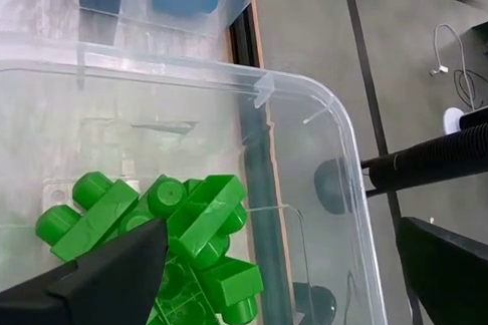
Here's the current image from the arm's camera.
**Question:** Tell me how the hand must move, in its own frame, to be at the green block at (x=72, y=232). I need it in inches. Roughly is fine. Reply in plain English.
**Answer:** The hand-frame displacement from the fingertips to the green block at (x=72, y=232) is 5 in left, 2 in down and 4 in forward.

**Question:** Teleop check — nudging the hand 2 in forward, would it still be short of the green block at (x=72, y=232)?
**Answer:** Yes

